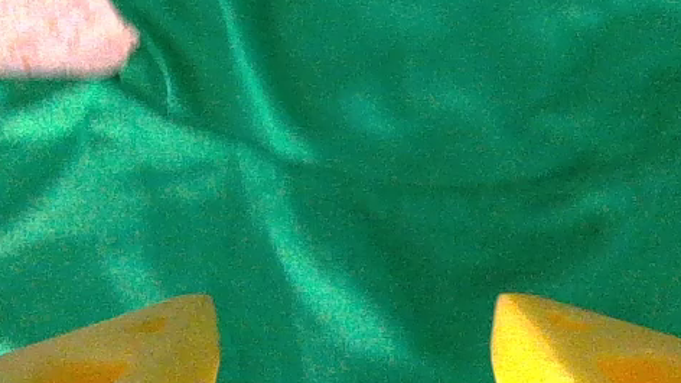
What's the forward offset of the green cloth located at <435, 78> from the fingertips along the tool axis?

approx. 10.2 centimetres

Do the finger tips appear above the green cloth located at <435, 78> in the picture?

no

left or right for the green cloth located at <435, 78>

right

